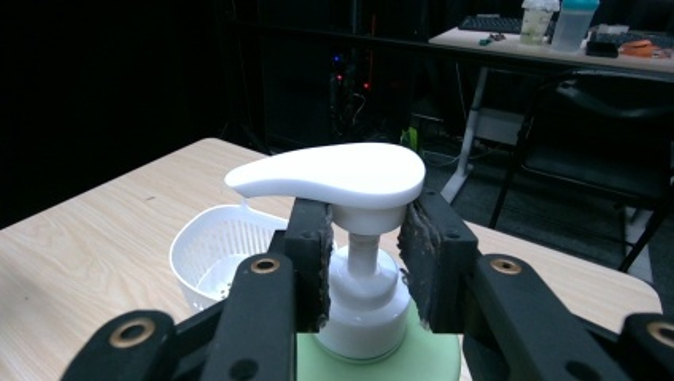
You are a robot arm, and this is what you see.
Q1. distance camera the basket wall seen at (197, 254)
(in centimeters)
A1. 37.5 cm

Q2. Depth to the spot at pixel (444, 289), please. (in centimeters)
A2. 7.8 cm

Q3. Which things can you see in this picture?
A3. There is a white and green pump bottle, a white basket, black gripper fingers, a wooden table, a black chair and a desk with cups on it.

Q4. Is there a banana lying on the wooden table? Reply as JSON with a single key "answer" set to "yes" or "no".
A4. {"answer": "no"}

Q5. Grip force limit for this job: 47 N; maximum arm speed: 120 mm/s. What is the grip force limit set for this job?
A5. 47 N

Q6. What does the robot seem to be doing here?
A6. Gripping a pump dispenser's top

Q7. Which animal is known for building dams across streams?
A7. The beaver

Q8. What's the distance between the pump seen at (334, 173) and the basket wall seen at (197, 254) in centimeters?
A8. 33.1 cm

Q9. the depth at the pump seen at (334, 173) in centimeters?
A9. 9.0 cm

